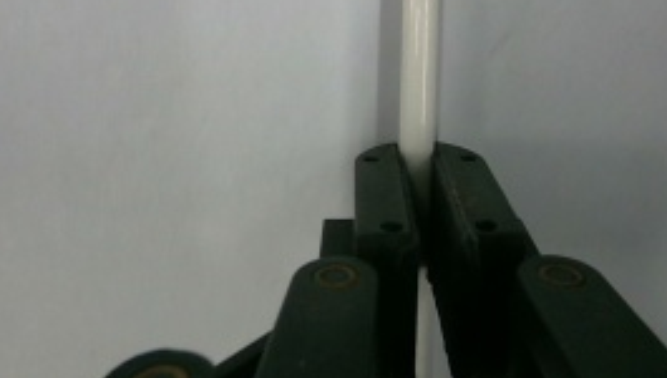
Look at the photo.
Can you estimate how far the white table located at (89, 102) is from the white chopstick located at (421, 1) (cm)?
6.4 cm.

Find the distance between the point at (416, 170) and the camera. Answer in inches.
3.6 in.

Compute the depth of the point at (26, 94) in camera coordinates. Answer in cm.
10.3 cm.

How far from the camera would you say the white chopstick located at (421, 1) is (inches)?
3.6 in.

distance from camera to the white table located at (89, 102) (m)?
0.104 m.

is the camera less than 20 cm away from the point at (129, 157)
Yep.

